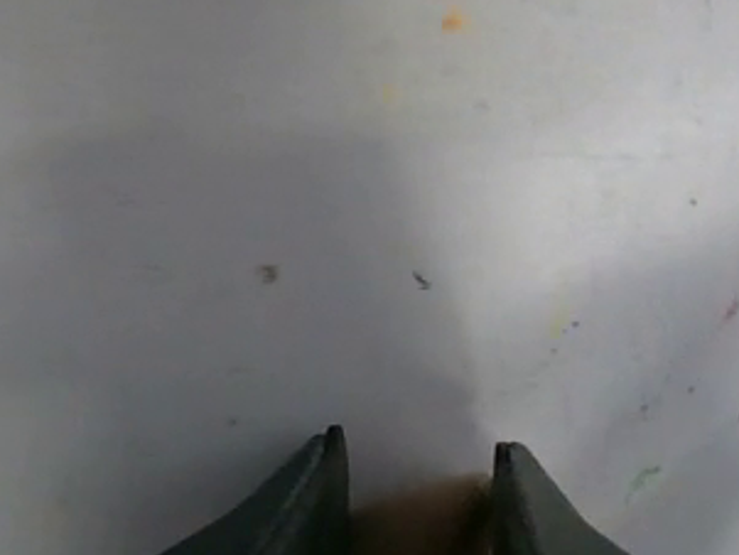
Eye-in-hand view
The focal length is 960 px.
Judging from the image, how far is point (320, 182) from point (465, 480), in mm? Roughly 65 mm.
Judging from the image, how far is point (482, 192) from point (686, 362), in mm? Roughly 69 mm.
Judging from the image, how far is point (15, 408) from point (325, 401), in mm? Roughly 45 mm.
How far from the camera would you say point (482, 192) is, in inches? The camera is 5.9 in from point (482, 192).
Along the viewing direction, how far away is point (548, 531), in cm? 10.0 cm.
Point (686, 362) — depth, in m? It's roughly 0.190 m from the lens.
